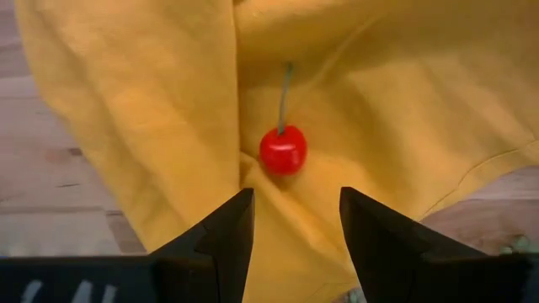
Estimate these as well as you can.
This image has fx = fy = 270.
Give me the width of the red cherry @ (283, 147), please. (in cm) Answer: Probably around 2.3 centimetres.
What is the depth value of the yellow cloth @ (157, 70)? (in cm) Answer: The depth is 11.8 centimetres.
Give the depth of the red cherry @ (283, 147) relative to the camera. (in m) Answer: 0.134 metres.
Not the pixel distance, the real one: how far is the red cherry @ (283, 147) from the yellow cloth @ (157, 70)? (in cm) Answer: roughly 6.6 centimetres
